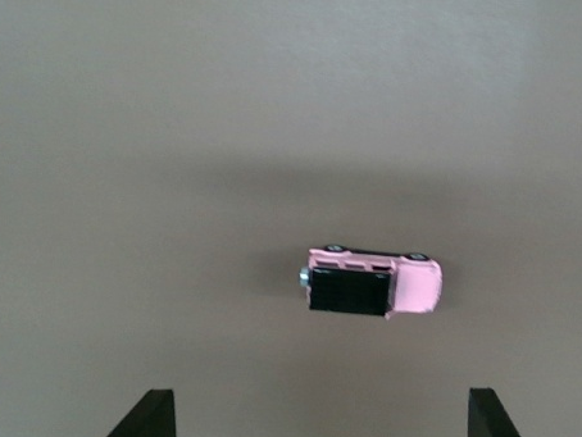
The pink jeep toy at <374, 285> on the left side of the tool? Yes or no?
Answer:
No
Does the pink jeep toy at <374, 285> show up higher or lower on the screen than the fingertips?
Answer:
The pink jeep toy at <374, 285> is higher in the picture.
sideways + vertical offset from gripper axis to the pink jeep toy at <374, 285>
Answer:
It's 0.028 m right and 0.027 m down in the gripper's frame.
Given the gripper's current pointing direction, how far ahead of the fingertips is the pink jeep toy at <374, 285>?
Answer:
0.272 m more.
